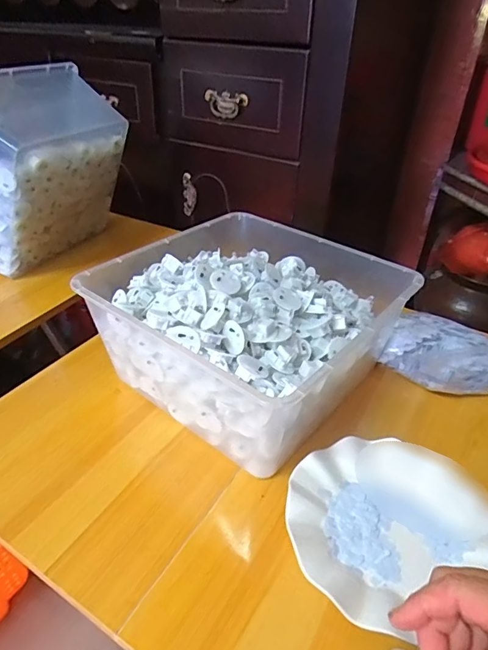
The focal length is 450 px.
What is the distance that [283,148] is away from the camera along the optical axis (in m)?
0.799

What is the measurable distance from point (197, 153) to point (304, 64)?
10.94 inches

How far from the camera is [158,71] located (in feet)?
2.934

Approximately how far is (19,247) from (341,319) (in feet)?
1.830

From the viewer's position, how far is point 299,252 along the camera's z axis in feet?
2.079

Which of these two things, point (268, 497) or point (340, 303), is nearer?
point (268, 497)

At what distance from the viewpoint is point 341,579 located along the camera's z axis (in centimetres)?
36.5

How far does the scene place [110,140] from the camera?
0.791 metres

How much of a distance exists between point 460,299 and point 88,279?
991 mm

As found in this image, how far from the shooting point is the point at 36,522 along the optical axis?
0.410m

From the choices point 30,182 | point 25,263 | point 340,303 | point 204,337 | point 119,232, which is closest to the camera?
point 204,337

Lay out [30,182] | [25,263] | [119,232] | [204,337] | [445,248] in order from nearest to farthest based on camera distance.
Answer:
[204,337], [30,182], [25,263], [119,232], [445,248]

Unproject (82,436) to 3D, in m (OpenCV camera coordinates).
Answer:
(-0.180, 0.124, 0.496)

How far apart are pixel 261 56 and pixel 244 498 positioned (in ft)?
2.328

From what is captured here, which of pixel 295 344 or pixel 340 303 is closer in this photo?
pixel 295 344

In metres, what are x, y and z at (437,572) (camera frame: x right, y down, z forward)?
(0.119, 0.152, 0.275)

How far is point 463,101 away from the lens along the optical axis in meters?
1.063

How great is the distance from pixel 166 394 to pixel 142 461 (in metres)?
0.077

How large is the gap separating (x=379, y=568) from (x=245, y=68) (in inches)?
31.25

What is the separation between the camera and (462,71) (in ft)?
3.450

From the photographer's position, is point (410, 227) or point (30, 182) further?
point (410, 227)

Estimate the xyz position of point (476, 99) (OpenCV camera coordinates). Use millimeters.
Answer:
(632, -614, 1217)

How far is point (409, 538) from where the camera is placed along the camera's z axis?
40.8 cm
